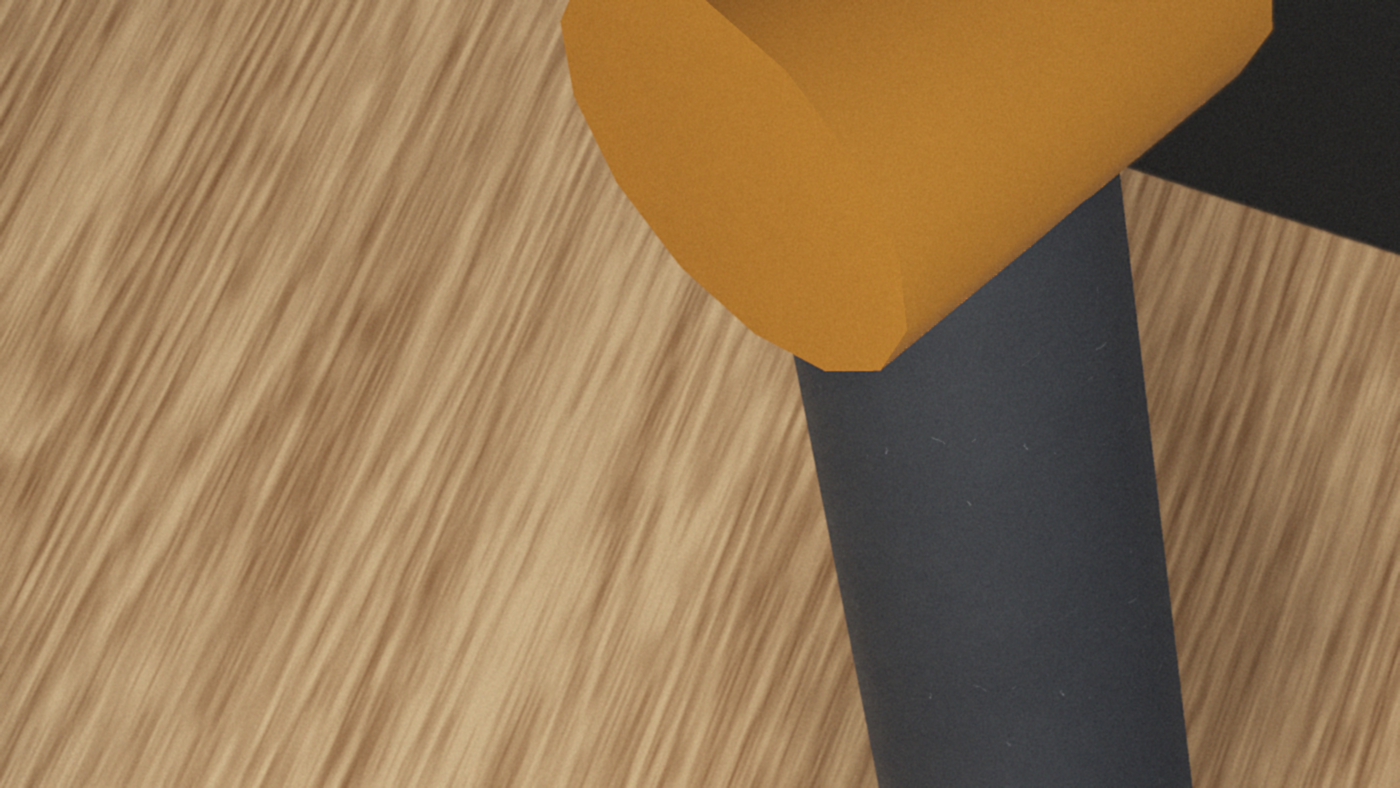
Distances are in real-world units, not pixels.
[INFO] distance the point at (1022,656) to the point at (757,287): 0.12 metres
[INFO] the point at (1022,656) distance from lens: 0.97 metres
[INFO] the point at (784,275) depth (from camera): 0.88 metres
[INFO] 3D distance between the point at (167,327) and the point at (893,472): 0.50 metres
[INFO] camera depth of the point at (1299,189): 2.55 metres
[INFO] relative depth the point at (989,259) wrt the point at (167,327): -0.53 metres
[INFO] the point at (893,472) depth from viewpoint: 0.94 metres
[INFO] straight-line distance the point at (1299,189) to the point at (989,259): 1.71 metres
